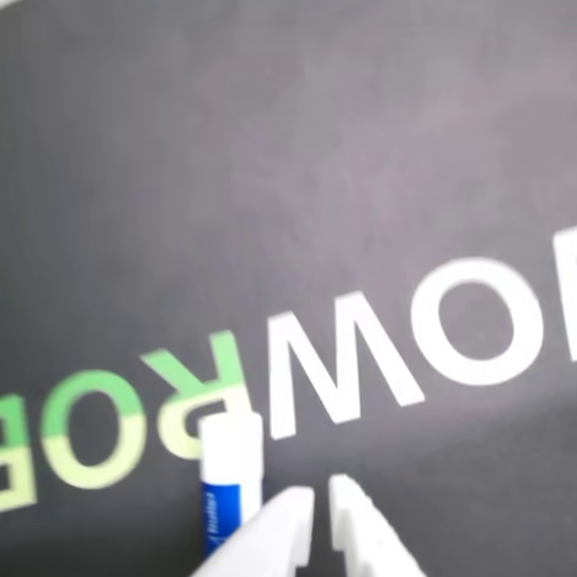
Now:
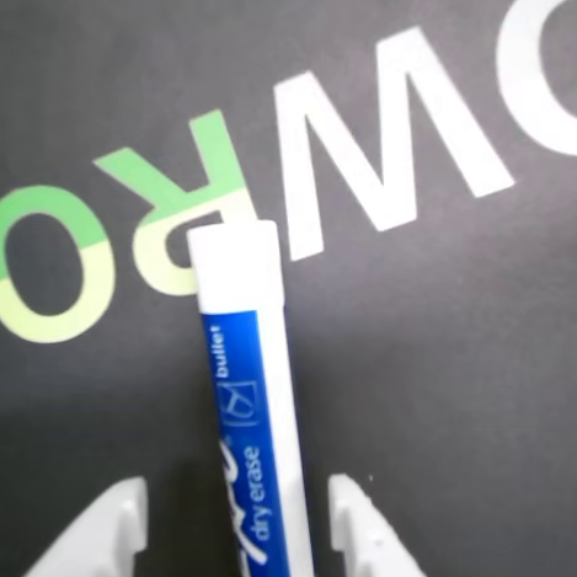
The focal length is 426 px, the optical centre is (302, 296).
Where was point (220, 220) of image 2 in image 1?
[224, 409]
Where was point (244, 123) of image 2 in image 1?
[246, 341]
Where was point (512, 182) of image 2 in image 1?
[424, 397]
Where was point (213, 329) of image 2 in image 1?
[208, 494]
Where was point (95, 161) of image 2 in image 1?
[140, 356]
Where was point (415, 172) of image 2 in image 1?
[359, 384]
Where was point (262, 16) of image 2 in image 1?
[263, 276]
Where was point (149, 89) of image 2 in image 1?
[185, 313]
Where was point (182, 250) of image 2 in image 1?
[194, 425]
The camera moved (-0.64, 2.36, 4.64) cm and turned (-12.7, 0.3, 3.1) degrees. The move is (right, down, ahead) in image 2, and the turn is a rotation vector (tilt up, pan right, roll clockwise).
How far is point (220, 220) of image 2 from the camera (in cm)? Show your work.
Match in image 1: (224, 409)
Lens distortion: small
Without the rotation = (224, 409) rotated by (12.7, -0.3, -3.1) degrees = (228, 316)
Parallax in y = 316 - 220 = 96 px
Pixels from centre = 316 - 296 = 20 px
Depth = (focal length · move down - pixels from centre · move ahead) / parallax = (426 · 2.36 - 20 · 4.64) / 96 = (1005.36 - 92.8) / 96 = 912.56 / 96 = 9.5 cm
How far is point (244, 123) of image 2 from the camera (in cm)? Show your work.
Match in image 1: (246, 341)
Lens distortion: small
Without the rotation = (246, 341) rotated by (12.7, -0.3, -3.1) degrees = (244, 249)
Parallax in y = 249 - 123 = 126 px
Pixels from centre = 249 - 296 = -47 px
Depth = (focal length · move down - pixels from centre · move ahead) / parallax = (426 · 2.36 - (-47) · 4.64) / 126 = (1005.36 - (-218.08)) / 126 = 1223.44 / 126 = 9.7 cm
